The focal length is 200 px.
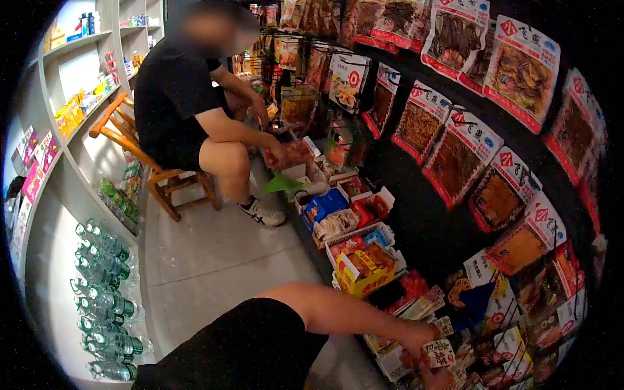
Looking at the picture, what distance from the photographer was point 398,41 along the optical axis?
0.361 meters

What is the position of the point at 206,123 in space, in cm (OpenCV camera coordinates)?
(-33.5, -21.4, 56.8)

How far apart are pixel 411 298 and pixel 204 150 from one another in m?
0.906

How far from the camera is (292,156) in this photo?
3.248ft

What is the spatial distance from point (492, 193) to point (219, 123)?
0.850 meters

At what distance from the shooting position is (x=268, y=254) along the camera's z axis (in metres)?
1.258

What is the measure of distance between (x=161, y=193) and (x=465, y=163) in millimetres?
1313

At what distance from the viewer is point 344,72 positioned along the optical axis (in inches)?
27.61

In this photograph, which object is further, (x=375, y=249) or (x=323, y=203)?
(x=323, y=203)

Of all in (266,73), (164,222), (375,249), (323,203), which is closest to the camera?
(375,249)

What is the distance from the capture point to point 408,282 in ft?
2.115

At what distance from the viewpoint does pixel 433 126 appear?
49.1 cm

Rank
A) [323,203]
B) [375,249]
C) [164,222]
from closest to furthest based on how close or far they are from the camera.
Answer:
[375,249] → [323,203] → [164,222]

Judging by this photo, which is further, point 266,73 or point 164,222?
point 266,73

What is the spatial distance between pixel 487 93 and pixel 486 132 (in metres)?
0.098

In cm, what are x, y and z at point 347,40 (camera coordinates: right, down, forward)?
(16.6, -64.3, 68.2)

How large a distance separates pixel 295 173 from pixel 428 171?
2.201 ft

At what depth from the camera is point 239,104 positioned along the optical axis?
0.912 metres

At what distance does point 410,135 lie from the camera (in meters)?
0.580

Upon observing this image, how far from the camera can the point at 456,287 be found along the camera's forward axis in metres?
0.508

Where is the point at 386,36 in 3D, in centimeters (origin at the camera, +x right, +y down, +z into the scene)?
(20.5, -40.1, 38.5)

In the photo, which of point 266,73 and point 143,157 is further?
point 266,73

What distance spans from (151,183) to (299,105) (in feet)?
3.038
